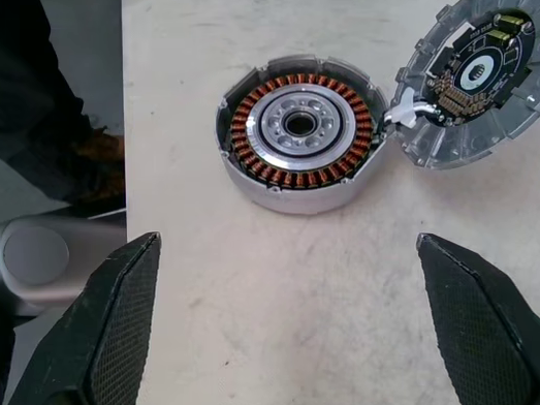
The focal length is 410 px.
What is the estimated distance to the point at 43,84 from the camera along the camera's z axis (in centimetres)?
73.3

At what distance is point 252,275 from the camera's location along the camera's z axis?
200 mm

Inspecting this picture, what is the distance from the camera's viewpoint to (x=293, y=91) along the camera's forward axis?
0.230 meters

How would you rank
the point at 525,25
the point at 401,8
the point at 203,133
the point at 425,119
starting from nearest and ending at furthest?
the point at 525,25, the point at 425,119, the point at 203,133, the point at 401,8

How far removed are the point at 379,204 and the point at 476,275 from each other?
5.23 inches

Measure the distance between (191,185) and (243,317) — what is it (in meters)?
0.080

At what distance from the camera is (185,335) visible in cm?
18.8

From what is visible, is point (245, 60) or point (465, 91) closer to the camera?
point (465, 91)

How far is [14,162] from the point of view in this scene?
818mm

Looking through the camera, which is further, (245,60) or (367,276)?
(245,60)

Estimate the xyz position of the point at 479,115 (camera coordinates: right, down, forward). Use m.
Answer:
(0.084, -0.035, 0.167)

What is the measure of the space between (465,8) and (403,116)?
5.5 cm

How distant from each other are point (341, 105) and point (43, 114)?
733 millimetres

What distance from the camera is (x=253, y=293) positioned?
19.6 centimetres

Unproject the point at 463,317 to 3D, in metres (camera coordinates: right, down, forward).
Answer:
(0.039, 0.023, 0.085)

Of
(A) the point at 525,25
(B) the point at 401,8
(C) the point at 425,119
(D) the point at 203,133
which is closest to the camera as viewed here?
(A) the point at 525,25

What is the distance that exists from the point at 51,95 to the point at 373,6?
0.688m

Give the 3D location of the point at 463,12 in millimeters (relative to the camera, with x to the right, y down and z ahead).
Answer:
(90, -89, 191)

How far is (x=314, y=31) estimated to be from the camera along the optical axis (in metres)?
0.285

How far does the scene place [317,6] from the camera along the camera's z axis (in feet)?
0.983

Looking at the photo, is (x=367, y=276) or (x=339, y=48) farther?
(x=339, y=48)

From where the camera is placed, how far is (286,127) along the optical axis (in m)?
0.218
